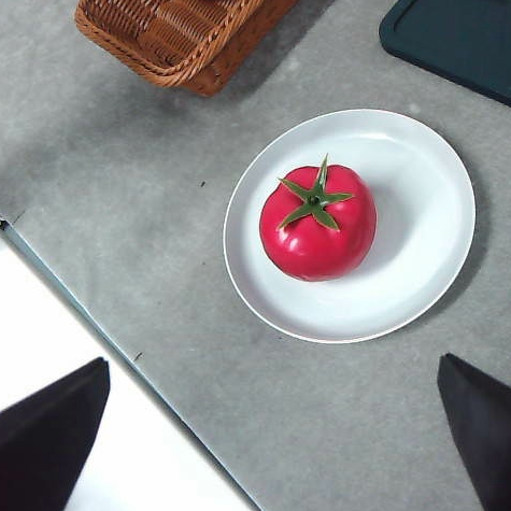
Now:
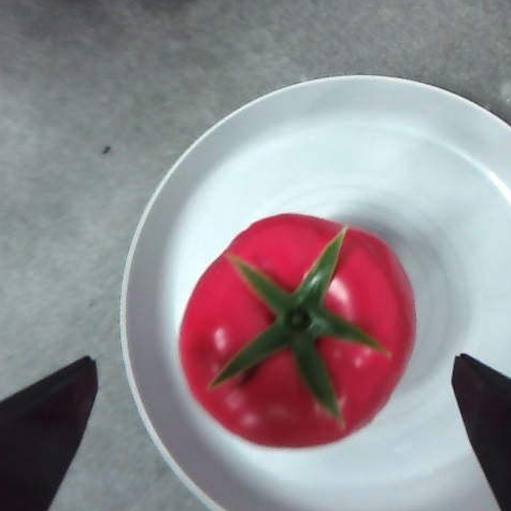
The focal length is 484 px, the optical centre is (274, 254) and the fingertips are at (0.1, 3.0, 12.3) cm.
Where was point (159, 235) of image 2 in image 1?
[239, 212]
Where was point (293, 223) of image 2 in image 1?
[306, 167]
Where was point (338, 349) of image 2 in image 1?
[335, 207]
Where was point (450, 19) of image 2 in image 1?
[378, 82]
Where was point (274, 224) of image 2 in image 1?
[298, 169]
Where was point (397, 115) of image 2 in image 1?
[358, 129]
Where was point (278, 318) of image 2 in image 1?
[304, 202]
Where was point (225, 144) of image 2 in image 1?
[270, 159]
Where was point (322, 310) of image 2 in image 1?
[324, 195]
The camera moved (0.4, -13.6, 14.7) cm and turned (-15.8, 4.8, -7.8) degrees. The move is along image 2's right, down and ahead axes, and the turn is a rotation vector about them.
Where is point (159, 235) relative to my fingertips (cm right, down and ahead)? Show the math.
In image 1: (239, 212)
Lens distortion: small
Without the rotation = (239, 212) rotated by (15.8, -4.8, 7.8) degrees = (210, 62)
Parallax in y = 62 − 235 = -173 px
Pixels from centre = 62 − 254 = -192 px
Depth = (focal length × move down − pixels from centre × move ahead) ÷ parallax = (484 × (-13.6) − (-192) × 14.7) ÷ (-173) = (-6582.4 − (-2822.4)) ÷ (-173) = -3760 ÷ (-173) = 21.7 cm
Right of the camera = (x − centre x) × depth ÷ focal length = (159 − 274) × 21.7 ÷ 484 = -5.2 cm
Down from the camera = (y − centre y) × depth ÷ focal length = (235 − 254) × 21.7 ÷ 484 = -0.9 cm
Offset = (right, down, depth) − fingertips = (-5.2, -0.9, 21.7) − (0.1, 3.0, 12.3) = (-5.3, -3.9, 9.4) cm
Between the fingers? no
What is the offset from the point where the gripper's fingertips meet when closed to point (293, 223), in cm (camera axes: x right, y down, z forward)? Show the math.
In image 1: (306, 167)
Lens distortion: small
Without the rotation = (306, 167) rotated by (15.8, -4.8, 7.8) degrees = (289, 22)
Parallax in y = 22 − 223 = -201 px
Pixels from centre = 22 − 254 = -232 px
Depth = (focal length × move down − pixels from centre × move ahead) ÷ parallax = (484 × (-13.6) − (-232) × 14.7) ÷ (-201) = (-6582.4 − (-3410.4)) ÷ (-201) = -3172 ÷ (-201) = 15.8 cm
Right of the camera = (x − centre x) × depth ÷ focal length = (293 − 274) × 15.8 ÷ 484 = 0.6 cm
Down from the camera = (y − centre y) × depth ÷ focal length = (223 − 254) × 15.8 ÷ 484 = -1.0 cm
Offset = (right, down, depth) − fingertips = (0.6, -1.0, 15.8) − (0.1, 3.0, 12.3) = (0.5, -4.0, 3.5) cm
Between the fingers? no
